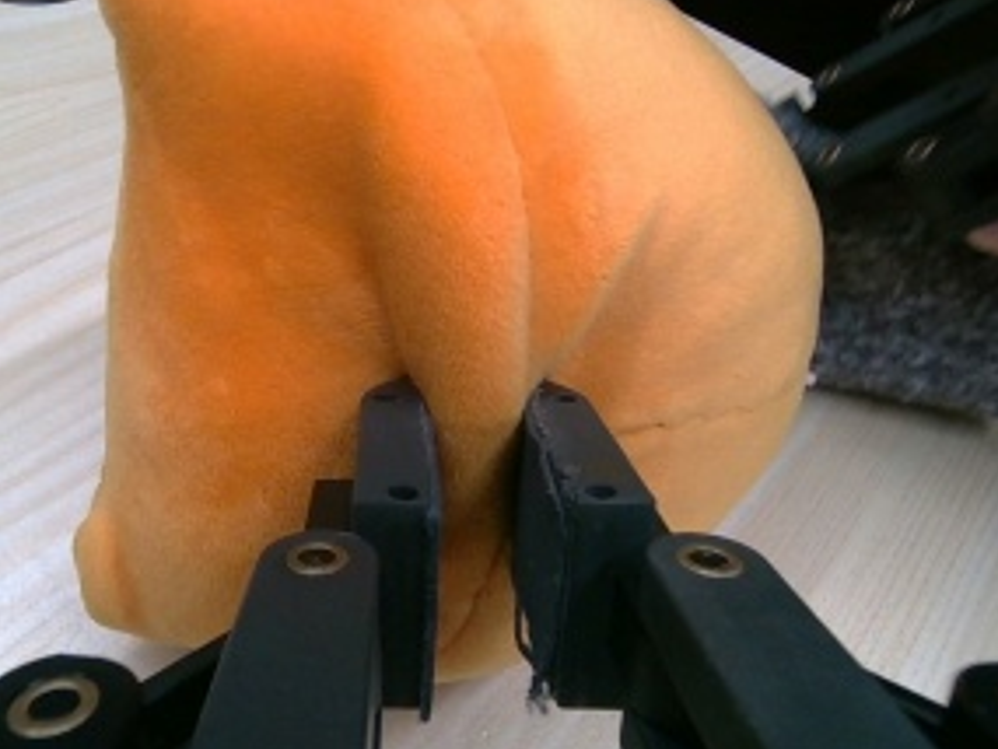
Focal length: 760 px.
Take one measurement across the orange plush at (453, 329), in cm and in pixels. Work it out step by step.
Physical size ≈ 10.3 cm
Edges: (109, 314), (809, 346)
Size in pixels = √((809 − 109)² + (346 − 314)²) = 701 px
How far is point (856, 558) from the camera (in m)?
0.18
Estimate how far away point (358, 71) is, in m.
0.09
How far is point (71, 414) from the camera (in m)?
0.18
